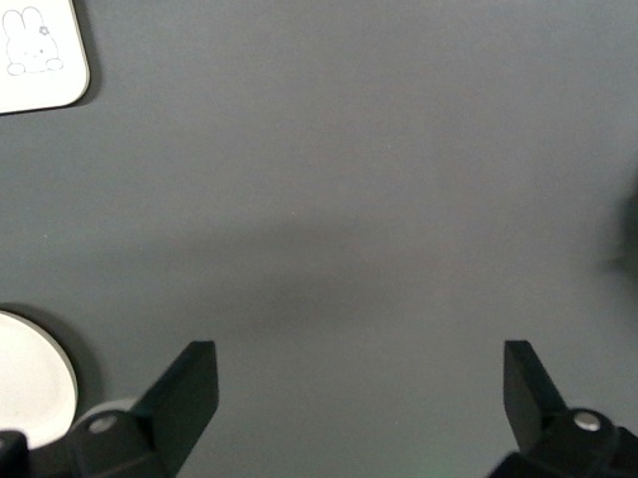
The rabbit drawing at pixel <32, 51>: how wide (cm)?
5cm.
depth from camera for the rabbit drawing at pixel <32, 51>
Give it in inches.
19in.
